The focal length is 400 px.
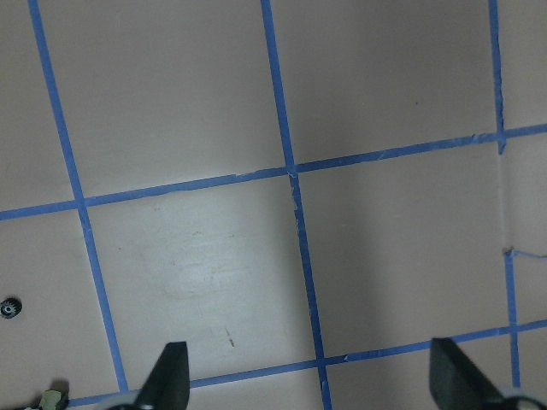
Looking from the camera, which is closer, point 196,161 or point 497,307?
point 196,161

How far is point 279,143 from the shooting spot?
1.455ft

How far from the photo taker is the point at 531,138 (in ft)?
1.488

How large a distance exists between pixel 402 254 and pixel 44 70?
44.7 cm

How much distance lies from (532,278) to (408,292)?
0.501 ft

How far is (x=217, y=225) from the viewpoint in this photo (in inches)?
17.90

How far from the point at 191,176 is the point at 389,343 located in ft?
1.024

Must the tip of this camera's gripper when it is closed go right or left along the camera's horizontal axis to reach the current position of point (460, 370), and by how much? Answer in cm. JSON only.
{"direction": "right", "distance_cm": 4.4}

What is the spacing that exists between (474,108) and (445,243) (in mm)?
158

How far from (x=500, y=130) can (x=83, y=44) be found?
1.538 feet

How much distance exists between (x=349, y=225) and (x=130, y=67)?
0.299 metres

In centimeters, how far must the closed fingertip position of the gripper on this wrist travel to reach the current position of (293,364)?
35.2

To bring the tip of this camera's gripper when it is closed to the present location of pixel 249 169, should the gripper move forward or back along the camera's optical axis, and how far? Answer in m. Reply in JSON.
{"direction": "forward", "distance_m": 0.286}

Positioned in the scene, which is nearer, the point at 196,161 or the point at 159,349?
the point at 196,161

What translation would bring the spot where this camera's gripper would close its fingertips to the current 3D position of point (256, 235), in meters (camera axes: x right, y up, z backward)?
(-0.034, 0.024, -0.298)

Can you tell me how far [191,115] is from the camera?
1.427 ft

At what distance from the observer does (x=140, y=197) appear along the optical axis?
44.6 cm

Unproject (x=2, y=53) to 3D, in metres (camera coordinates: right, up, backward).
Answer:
(-0.290, 0.163, -0.417)

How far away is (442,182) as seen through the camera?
45.7 centimetres

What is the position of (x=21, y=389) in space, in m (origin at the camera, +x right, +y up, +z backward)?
(-0.306, -0.220, -0.475)

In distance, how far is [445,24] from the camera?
431 millimetres

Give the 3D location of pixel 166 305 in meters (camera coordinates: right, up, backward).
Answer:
(-0.129, -0.116, -0.467)

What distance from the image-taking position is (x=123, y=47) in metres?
0.421

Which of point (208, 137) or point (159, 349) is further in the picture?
point (159, 349)

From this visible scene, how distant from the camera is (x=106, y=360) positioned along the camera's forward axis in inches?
18.67
